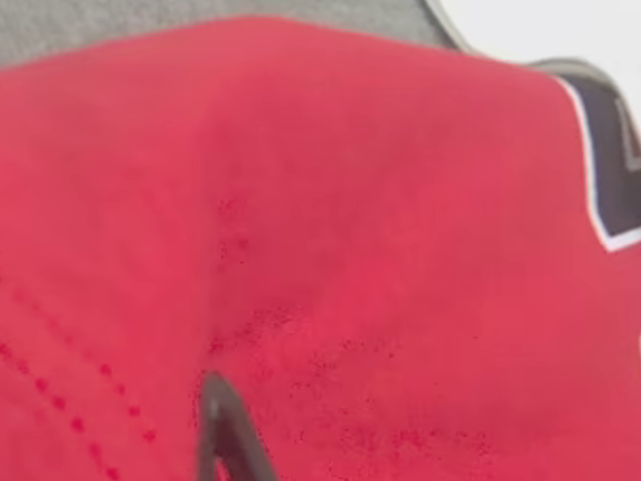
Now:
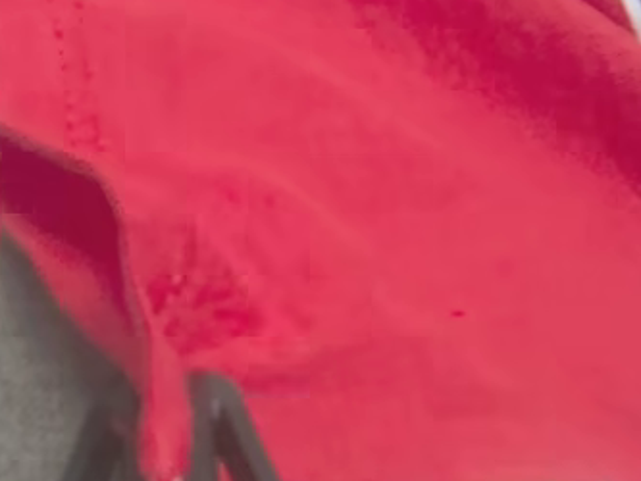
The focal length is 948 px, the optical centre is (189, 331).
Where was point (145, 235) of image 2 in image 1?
moved
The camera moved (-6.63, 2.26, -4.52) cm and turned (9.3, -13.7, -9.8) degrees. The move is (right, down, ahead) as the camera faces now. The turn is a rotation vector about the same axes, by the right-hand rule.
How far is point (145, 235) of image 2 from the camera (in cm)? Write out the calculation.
In image 1: it moved, so can't triangulate
Depth by eye: about 11.5 cm
